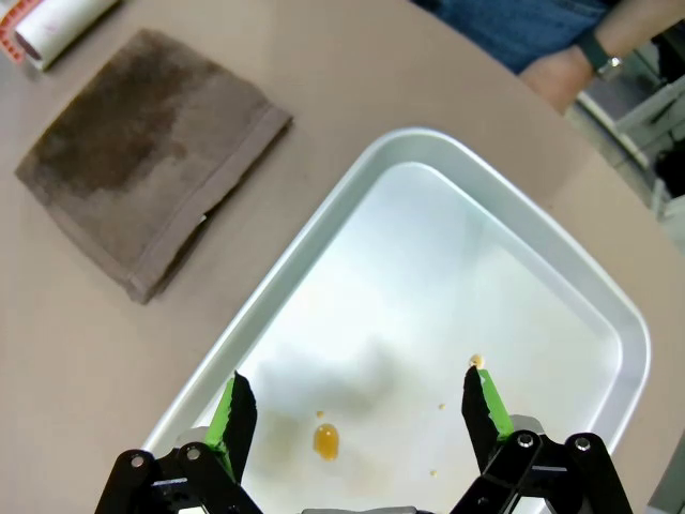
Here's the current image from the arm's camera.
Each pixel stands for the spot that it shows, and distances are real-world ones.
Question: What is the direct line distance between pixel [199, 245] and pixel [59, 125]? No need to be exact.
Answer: Around 15 cm, point to point.

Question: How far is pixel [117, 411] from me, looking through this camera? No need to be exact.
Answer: Pixel [117, 411] sits about 22 cm away.

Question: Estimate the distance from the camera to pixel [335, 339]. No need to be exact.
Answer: That's 24 cm.

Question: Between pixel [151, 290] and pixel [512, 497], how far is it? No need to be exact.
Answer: I'd say 22 cm.

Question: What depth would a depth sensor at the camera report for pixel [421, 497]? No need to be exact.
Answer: 23 cm.

